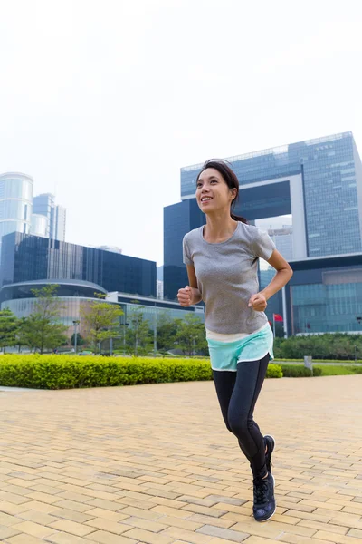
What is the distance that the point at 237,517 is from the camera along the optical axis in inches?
95.1

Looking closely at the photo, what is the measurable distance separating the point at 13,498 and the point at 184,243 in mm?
1924

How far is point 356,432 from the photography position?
5.46 meters

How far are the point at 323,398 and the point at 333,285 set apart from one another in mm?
61876

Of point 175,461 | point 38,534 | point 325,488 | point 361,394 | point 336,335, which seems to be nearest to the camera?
point 38,534

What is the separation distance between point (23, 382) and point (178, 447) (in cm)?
774

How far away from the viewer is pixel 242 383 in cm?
240

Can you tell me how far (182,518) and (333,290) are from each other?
7023 centimetres

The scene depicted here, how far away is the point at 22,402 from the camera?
836 centimetres

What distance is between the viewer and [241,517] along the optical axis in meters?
2.42

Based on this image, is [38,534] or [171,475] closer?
[38,534]

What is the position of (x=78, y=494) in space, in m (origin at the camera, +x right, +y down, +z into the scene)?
(-0.66, 1.43, 2.84)

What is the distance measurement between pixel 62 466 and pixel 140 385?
9129 millimetres

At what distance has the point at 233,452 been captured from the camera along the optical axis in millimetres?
4195

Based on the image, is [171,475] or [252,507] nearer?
[252,507]

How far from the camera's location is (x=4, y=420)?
619 centimetres

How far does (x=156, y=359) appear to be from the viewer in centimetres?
1410

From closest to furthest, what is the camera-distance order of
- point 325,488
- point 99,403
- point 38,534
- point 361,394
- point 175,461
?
1. point 38,534
2. point 325,488
3. point 175,461
4. point 99,403
5. point 361,394

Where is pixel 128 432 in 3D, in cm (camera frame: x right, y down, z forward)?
(-63, 191, 526)

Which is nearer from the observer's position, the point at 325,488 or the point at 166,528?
the point at 166,528

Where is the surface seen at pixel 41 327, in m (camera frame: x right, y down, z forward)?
(-10.63, 4.23, 33.56)

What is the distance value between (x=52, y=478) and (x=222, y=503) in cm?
134

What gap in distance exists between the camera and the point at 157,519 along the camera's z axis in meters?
2.38
